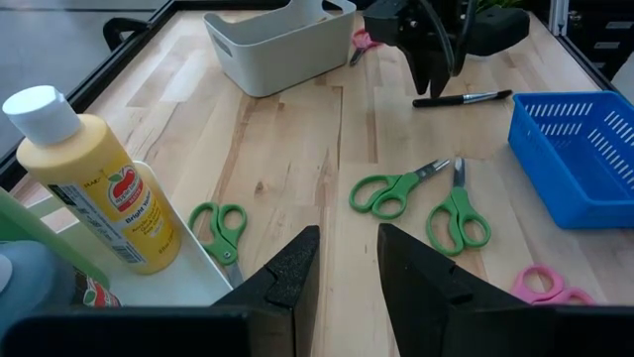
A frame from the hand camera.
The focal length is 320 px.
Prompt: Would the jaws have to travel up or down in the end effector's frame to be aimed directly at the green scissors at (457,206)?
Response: down

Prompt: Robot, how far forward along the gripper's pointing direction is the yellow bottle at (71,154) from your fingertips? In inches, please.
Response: 3.0 inches

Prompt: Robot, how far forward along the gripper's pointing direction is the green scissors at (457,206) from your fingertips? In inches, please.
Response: 7.4 inches

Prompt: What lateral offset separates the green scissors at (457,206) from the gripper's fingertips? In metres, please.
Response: 0.123 metres right

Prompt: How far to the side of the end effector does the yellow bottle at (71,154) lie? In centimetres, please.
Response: 15.1 centimetres left

